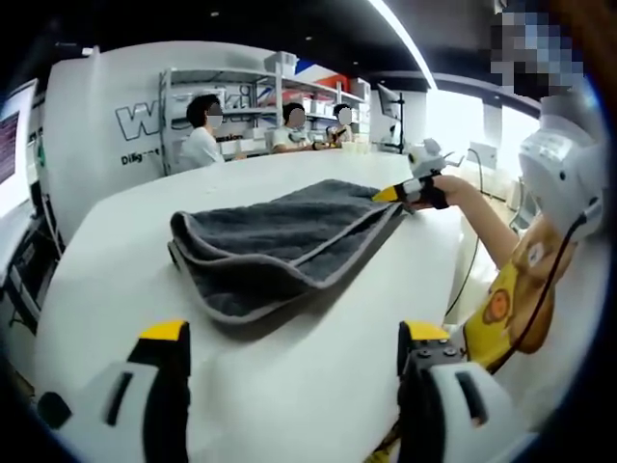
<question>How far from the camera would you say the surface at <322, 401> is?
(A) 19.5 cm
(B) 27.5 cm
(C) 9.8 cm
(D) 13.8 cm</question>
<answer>C</answer>
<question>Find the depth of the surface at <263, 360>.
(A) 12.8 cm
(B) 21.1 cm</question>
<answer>A</answer>
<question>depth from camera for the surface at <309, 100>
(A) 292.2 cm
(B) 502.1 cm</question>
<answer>A</answer>
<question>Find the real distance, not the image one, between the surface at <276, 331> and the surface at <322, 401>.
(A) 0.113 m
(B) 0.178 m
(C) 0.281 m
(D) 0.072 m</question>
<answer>D</answer>
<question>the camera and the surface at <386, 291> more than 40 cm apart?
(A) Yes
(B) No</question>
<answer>B</answer>
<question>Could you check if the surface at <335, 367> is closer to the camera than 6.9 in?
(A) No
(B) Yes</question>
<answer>B</answer>
